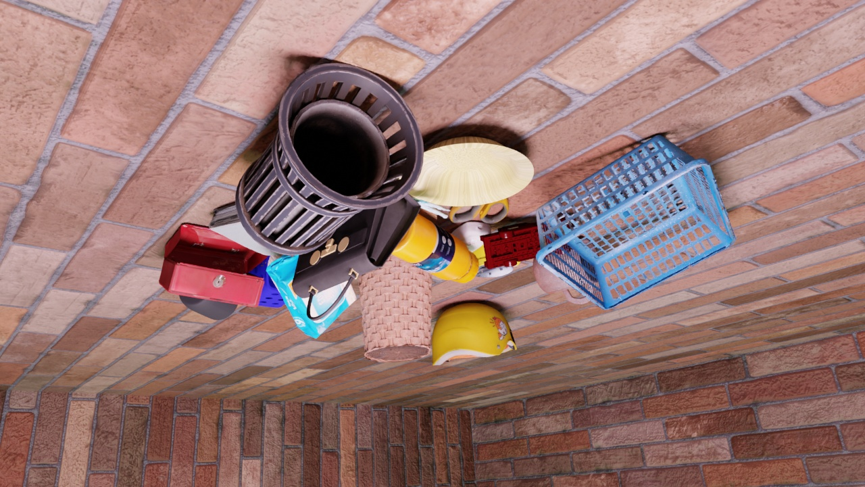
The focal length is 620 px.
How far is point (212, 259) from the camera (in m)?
1.03
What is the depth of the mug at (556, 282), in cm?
121.2
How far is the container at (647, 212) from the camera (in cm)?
98.3
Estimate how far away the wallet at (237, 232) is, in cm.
100.9
